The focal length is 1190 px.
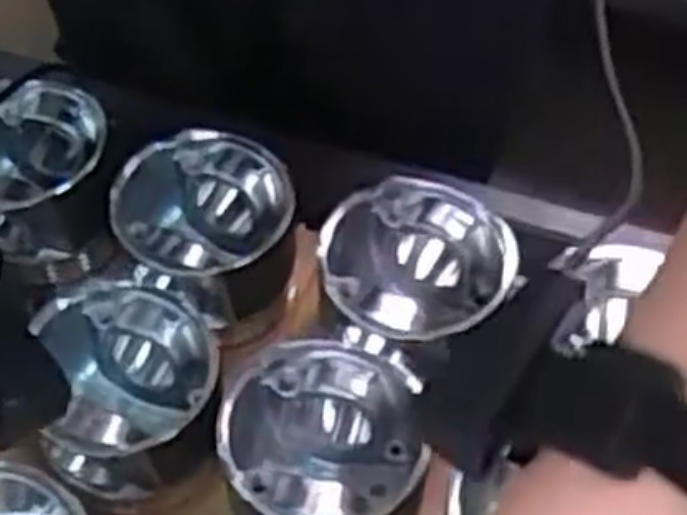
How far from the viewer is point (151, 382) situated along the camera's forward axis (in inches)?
23.25

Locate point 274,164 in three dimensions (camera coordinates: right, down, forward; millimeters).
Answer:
(-36, -48, 615)

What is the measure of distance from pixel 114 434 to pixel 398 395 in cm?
13.3

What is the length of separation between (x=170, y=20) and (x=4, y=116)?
0.114 m

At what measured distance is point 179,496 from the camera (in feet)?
1.970

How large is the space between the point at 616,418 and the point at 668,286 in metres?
0.045

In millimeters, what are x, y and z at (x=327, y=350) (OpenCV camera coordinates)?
(-8, 44, 562)

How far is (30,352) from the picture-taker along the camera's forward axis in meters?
0.422

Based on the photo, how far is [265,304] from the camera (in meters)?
0.642

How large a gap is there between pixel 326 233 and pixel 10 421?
0.223 metres

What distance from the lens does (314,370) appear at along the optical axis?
563mm

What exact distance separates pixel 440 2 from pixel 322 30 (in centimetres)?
6.2

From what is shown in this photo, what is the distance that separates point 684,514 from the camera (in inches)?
13.47

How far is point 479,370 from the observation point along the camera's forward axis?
1.287 feet

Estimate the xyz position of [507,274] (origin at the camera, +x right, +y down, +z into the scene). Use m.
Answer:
(0.077, 0.008, 0.575)

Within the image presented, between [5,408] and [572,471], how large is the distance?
19.2 centimetres

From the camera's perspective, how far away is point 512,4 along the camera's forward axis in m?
0.635

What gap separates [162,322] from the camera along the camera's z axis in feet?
1.868
